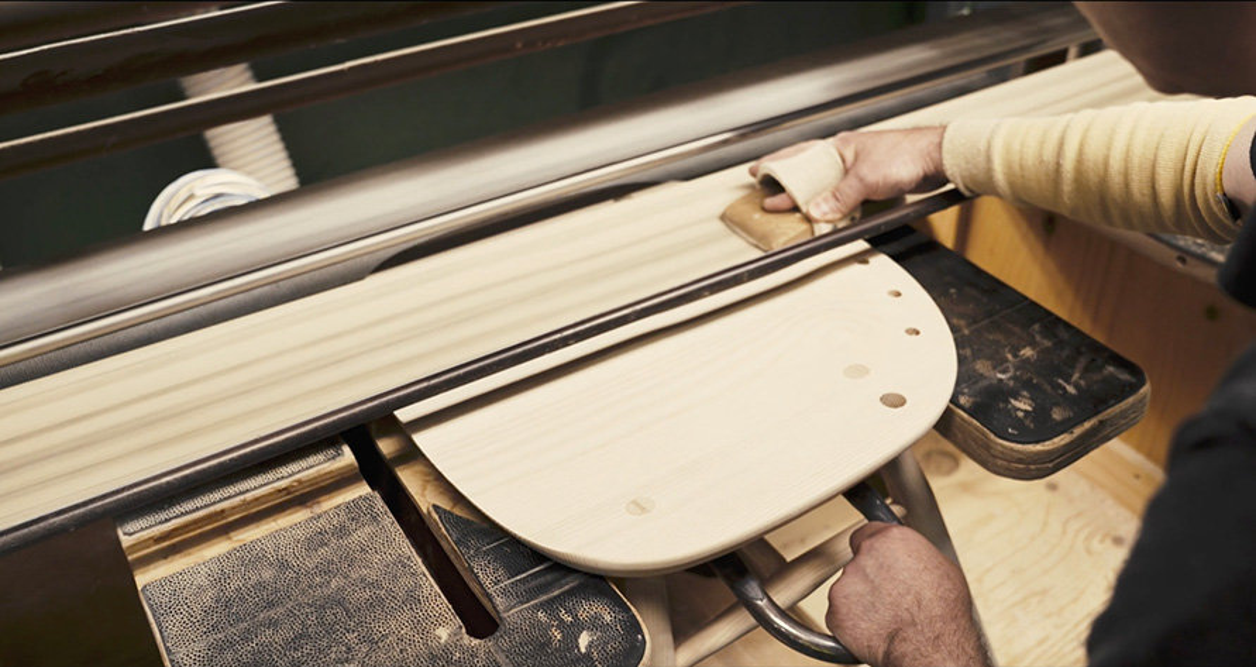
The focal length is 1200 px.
The pale ash seat at 704,416 and the point at 264,19 sit about 421 mm from each other.
The distance from the point at 88,315 to the metal tube at 777,615 is 624 mm.
In terms of distance to the camera, between the pale ash seat at 704,416 and the point at 264,19 the larger belongs to the pale ash seat at 704,416.
The 3D distance between the point at 1114,205 and the point at 1163,302 comes to 370 mm.
The distance from the camera to the metal tube at 777,615 comes out to 895 mm.
